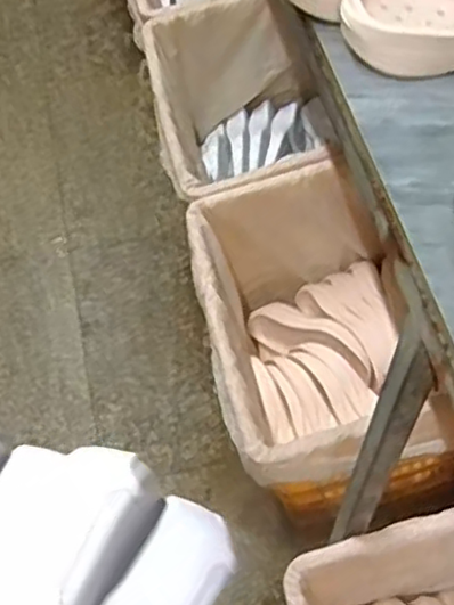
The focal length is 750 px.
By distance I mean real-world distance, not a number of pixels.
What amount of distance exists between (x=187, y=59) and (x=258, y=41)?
0.146 m

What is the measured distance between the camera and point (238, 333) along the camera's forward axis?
3.666ft

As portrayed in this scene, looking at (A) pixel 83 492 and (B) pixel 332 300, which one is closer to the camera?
(A) pixel 83 492

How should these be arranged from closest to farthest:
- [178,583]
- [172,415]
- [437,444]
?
[178,583]
[437,444]
[172,415]

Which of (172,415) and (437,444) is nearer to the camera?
(437,444)

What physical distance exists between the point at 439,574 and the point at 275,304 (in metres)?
0.587

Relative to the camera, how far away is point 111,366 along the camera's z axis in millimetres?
1674

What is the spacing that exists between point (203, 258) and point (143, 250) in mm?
716

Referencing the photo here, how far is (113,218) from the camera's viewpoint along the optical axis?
1897 mm

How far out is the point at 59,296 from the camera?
175.7 cm

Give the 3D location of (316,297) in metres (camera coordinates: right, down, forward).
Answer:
(0.162, -0.008, 1.354)

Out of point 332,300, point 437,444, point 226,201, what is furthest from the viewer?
point 332,300

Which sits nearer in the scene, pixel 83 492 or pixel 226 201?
pixel 83 492

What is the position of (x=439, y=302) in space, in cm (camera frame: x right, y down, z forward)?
(14.8, 0.0, 51.5)

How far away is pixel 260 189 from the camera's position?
1.198m

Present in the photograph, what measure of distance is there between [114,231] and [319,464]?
3.516 ft

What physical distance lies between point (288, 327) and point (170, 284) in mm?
490

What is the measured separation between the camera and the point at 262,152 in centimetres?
154.5

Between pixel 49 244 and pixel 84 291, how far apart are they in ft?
0.567

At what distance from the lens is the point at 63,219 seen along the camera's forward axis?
1.884m

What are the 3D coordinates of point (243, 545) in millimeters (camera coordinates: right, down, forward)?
(28, 435, 1309)

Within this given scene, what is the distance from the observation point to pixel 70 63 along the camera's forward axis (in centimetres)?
232.5

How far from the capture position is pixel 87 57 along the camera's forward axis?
7.590 ft
